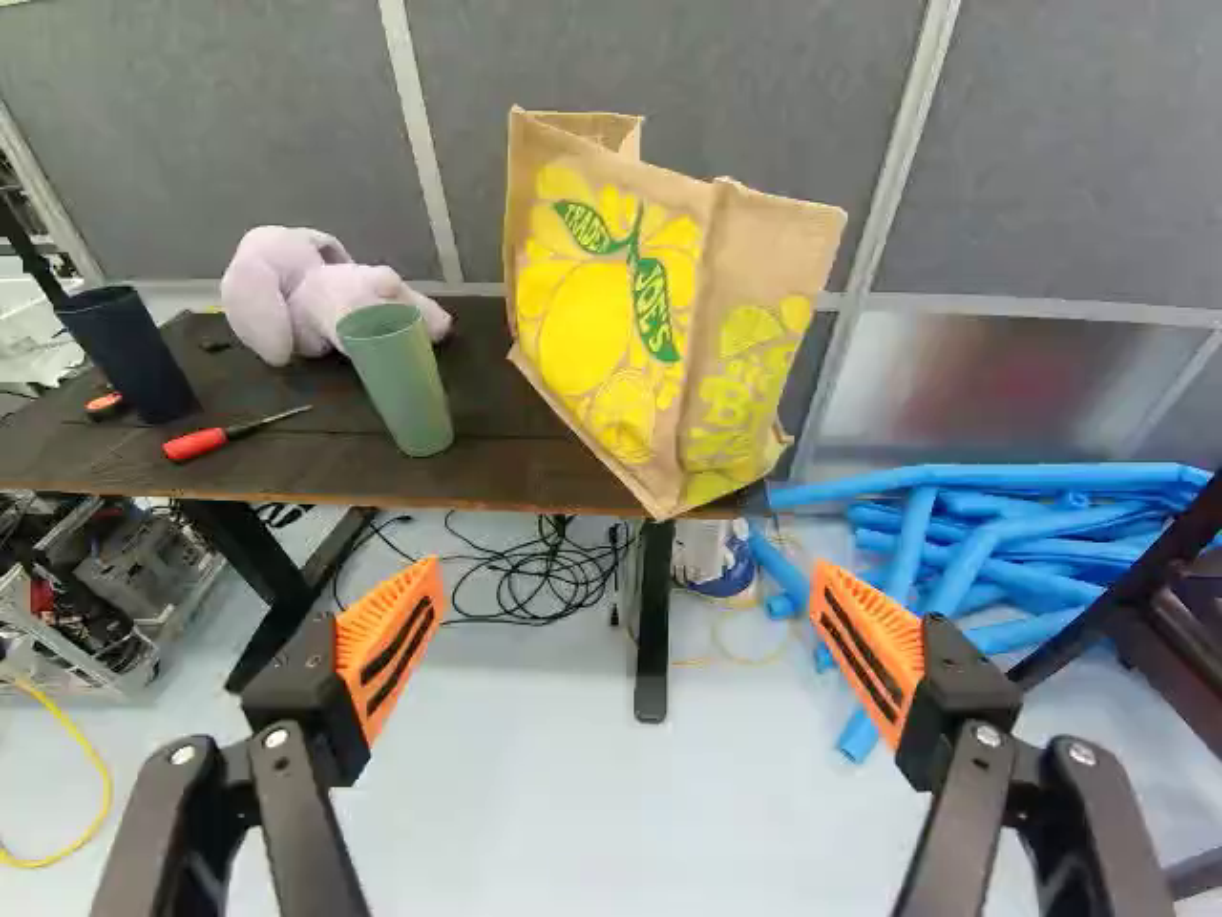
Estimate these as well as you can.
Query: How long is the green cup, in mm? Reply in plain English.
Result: The longest visible dimension of the green cup is 179 mm.
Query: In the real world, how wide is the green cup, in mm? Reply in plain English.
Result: The breadth of the green cup is about 76 mm.
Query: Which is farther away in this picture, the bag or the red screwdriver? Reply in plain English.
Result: Depth comparison of the bag and the red screwdriver: the farther is the red screwdriver.
